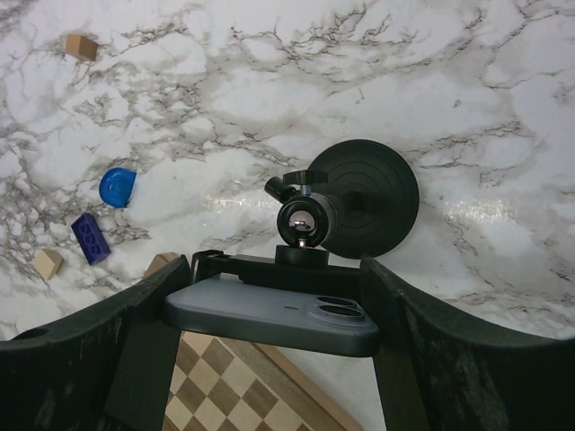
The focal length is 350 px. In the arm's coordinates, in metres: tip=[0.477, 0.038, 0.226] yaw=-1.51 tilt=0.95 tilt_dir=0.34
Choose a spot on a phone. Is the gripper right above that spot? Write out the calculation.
Phone: at (232, 309)
Going straight down, the gripper lands at: (289, 260)
Gap right in the image ≈ 0.002 m
Gap up in the image ≈ -0.010 m
Image right, in the arm's axes = (cos(yaw), sin(yaw)) = (cos(-1.51), sin(-1.51)) = (0.061, -0.998)
Image up, in the arm's axes = (-sin(yaw), cos(yaw)) = (0.998, 0.061)
Move = gap right * image right + gap up * image up = 0.002 * (0.061, -0.998) + (-0.010) * (0.998, 0.061) = (-0.010, -0.003) m
Target = tip + move = (0.477, 0.038) + (-0.010, -0.003) = (0.467, 0.035) m
Length of the move = sqrt((-0.010)^2 + (-0.003)^2) = 0.010 m
Lined up (within 0.02 m)? 0.010 < 0.02, so yes
